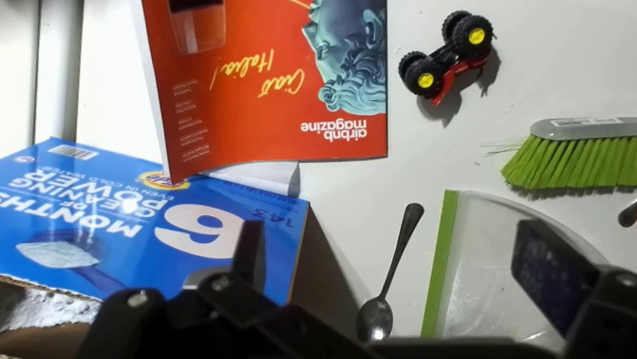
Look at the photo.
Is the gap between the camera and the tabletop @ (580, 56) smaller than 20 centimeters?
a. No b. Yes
a
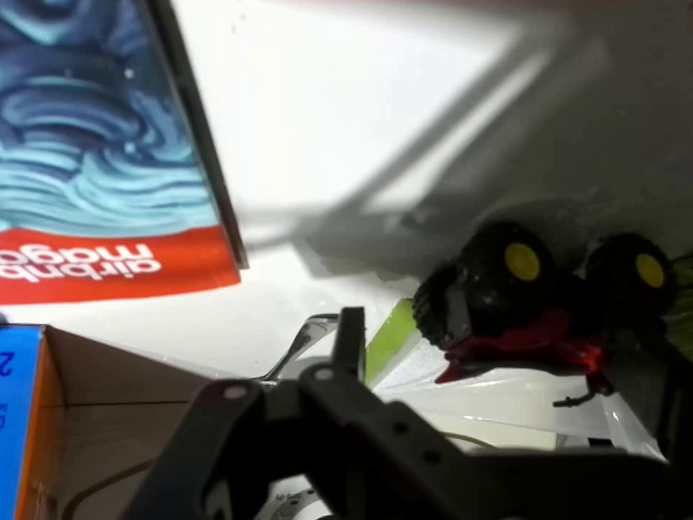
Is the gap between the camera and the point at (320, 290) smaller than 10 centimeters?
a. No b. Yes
a
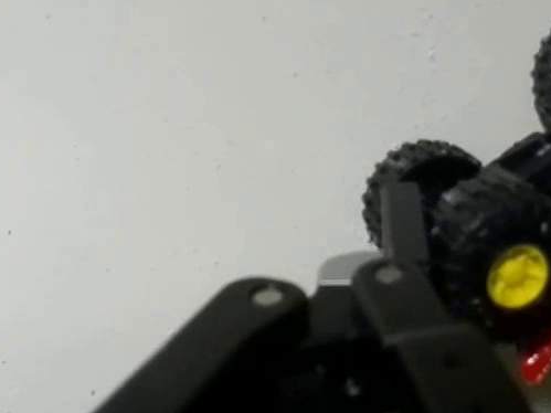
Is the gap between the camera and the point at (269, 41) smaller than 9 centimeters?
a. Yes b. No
b
